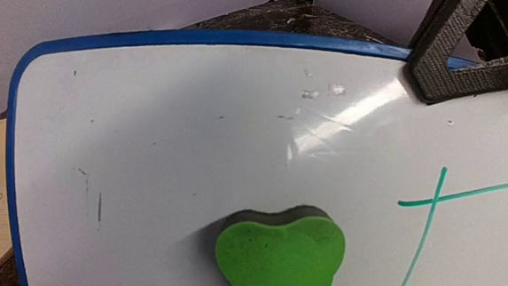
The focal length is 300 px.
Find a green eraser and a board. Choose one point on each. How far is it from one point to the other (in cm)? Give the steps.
Green eraser: pixel (280, 259), depth ≈ 8.7 cm
Board: pixel (164, 132), depth ≈ 9.9 cm
Offset across the image ≈ 5.5 cm
Depth offset = 9.9 - 8.7 = 1.2 cm
Total distance = √(offset across the image² + depth offset²) = √(5.5² + 1.2²) = 5.6 cm
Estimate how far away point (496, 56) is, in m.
0.110
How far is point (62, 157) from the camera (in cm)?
9.6
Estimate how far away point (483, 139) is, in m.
0.106
